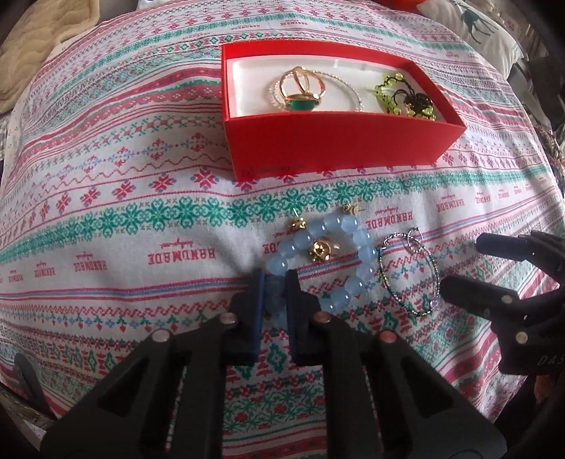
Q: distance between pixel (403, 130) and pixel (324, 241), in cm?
It's about 9.0cm.
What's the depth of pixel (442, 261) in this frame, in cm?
It's roughly 13.0cm from the lens.
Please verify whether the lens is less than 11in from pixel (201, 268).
yes
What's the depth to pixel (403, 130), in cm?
About 11.2cm from the camera.
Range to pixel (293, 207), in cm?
Around 13.8cm.
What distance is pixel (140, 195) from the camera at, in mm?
About 119mm from the camera.
